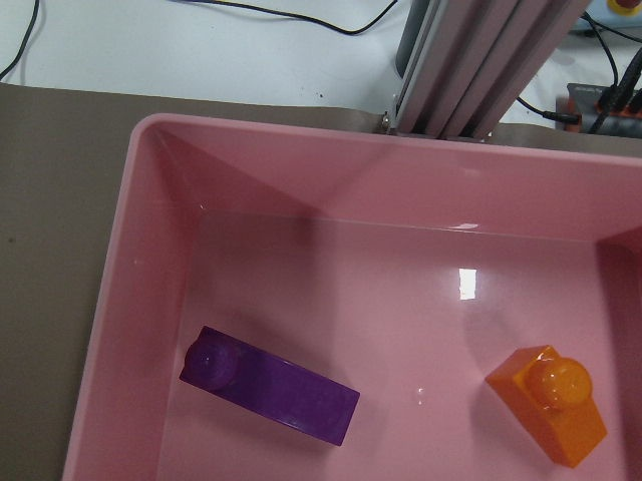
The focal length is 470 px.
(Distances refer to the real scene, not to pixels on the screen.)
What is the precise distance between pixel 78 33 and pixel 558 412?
54.6cm

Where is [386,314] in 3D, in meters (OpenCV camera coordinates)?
(0.042, 0.046, 0.302)

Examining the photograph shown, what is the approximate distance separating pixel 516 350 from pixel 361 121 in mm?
189

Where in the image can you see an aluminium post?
[470, 70]

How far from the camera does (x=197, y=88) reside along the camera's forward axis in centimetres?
47.3

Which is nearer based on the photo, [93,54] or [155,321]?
[155,321]

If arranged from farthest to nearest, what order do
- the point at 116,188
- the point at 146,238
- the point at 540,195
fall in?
the point at 116,188, the point at 540,195, the point at 146,238

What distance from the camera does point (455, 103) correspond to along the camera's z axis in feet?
0.916

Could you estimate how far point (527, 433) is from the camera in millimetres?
285

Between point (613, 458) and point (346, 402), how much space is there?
17.1cm

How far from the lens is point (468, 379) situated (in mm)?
293

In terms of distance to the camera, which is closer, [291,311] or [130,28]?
[291,311]

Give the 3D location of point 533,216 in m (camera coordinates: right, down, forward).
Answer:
(0.133, -0.017, 0.294)

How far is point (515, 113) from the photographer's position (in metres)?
0.479

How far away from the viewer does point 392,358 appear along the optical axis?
29.4 centimetres

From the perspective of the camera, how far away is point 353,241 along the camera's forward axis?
31.5cm

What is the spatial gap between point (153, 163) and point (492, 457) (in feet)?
0.841

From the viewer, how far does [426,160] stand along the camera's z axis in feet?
0.785
